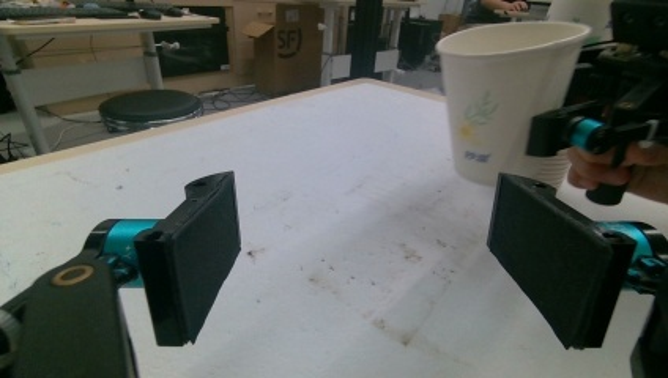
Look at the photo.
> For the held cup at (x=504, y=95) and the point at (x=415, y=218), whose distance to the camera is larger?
The point at (x=415, y=218).
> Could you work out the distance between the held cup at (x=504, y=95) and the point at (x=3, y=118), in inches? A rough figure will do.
97 inches.
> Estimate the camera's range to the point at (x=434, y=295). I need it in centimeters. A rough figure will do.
22 centimeters.
